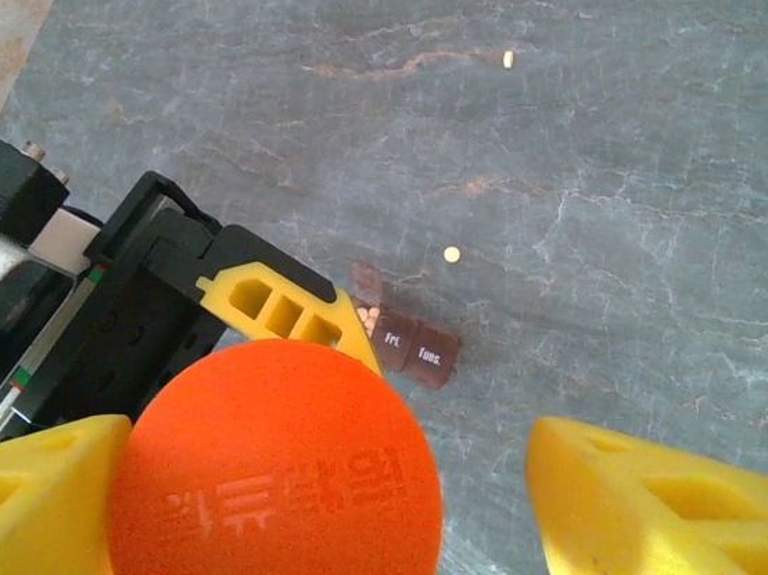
Along the gripper's pointing direction, the containers at (405, 333) lies ahead of the fingertips by 24.3 cm.
The TCP must translate sideways to align with the containers at (405, 333), by 5.2 cm to the right.
In this image, the depth of the cap at (276, 457) is roughly 7.8 cm.
